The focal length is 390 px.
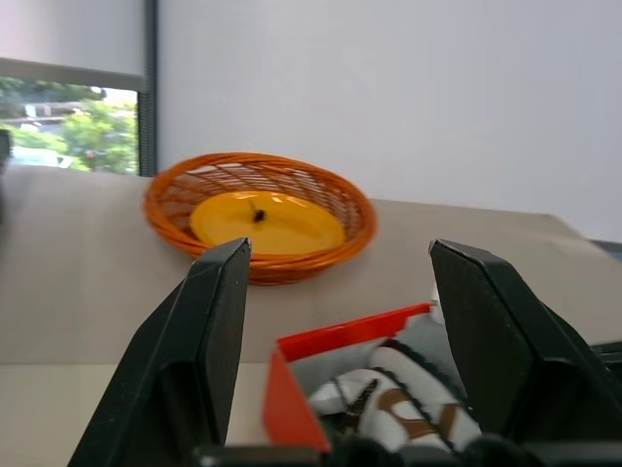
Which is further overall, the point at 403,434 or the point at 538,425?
the point at 403,434

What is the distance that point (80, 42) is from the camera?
0.651 metres

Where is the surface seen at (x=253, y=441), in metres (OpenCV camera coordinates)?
(-0.040, 0.145, 0.268)

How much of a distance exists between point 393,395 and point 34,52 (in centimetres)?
77.5

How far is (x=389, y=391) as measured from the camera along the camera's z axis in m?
0.235

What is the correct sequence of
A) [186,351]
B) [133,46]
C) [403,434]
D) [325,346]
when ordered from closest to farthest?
[186,351], [403,434], [325,346], [133,46]

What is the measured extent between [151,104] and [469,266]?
2.449 feet

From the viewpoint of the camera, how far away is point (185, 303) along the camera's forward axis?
0.069 m

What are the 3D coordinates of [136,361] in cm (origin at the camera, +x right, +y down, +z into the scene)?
(-2.8, 2.0, 6.1)

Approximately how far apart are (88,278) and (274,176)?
27.9cm

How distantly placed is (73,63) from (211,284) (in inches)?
30.55

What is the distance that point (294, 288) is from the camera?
1.409 ft

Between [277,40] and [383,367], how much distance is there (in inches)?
24.34

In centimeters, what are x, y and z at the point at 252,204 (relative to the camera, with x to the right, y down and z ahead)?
(-7.7, -3.8, 51.0)

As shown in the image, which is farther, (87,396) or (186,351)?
(87,396)

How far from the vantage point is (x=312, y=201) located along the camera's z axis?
546 millimetres

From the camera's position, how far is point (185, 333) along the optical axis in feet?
0.208

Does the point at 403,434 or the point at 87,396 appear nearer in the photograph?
the point at 403,434

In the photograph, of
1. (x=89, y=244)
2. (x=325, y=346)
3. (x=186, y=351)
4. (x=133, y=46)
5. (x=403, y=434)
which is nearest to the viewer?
(x=186, y=351)

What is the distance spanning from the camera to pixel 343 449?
0.052 meters

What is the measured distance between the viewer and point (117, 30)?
0.653 metres

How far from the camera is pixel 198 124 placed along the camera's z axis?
2.428 feet

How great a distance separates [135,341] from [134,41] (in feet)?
2.457
